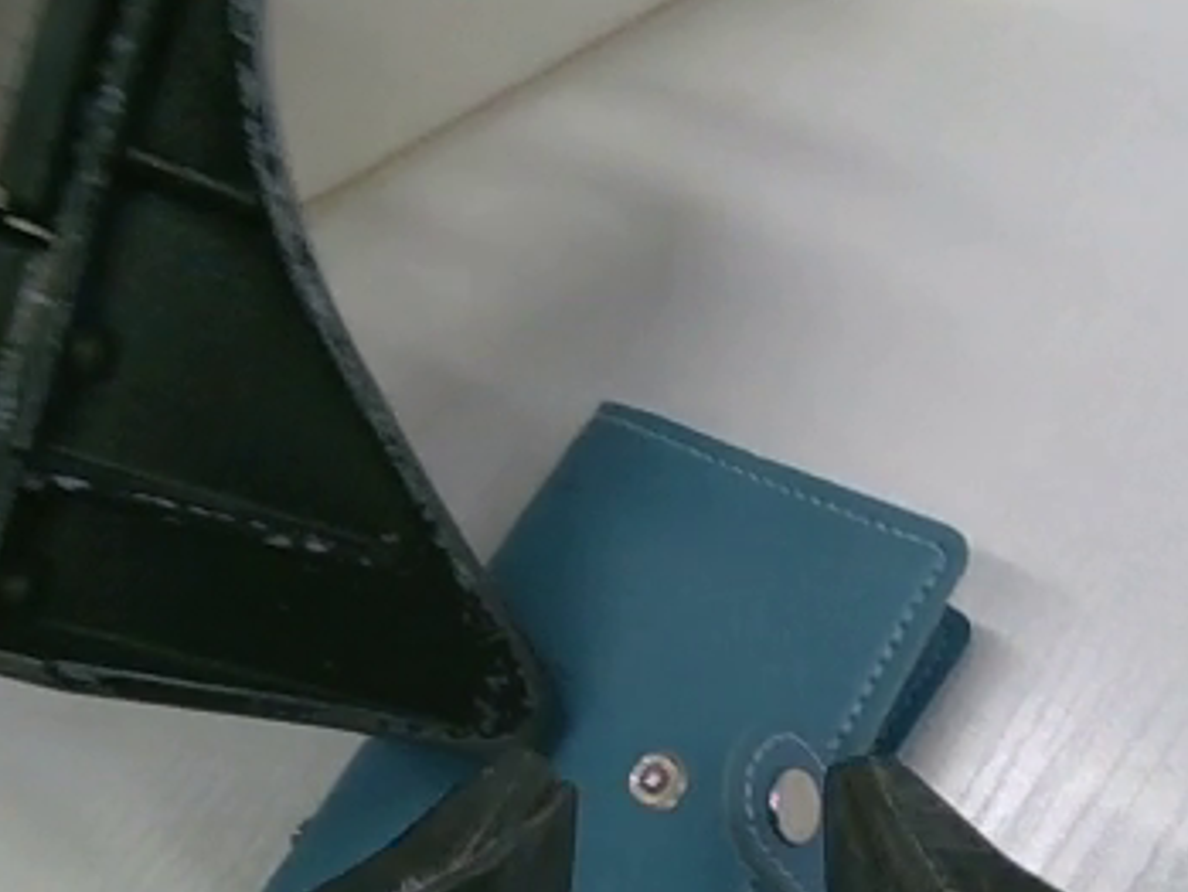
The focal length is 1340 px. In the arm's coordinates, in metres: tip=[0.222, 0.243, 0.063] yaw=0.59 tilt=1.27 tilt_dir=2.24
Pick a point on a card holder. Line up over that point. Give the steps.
Card holder: at (736, 621)
Going straight down, the gripper lands at: (771, 857)
Offset right in the picture ~ -0.006 m
Offset up in the picture ~ 0.038 m
Picture right, in the arm's axes = (cos(yaw), sin(yaw)) = (cos(0.59), sin(0.59)) = (0.831, 0.556)
Picture up, in the arm's axes = (-sin(yaw), cos(yaw)) = (-0.556, 0.831)
Move = offset right * picture right + offset up * picture up = -0.006 * (0.831, 0.556) + 0.038 * (-0.556, 0.831) = (-0.026, 0.028) m
Goal = tip + move = (0.222, 0.243) + (-0.026, 0.028) = (0.196, 0.271) m
Length of the move = sqrt((-0.026)**2 + 0.028**2) = 0.038 m
Lined up before the move (within 0.02 m)? 0.038 >= 0.02, so no
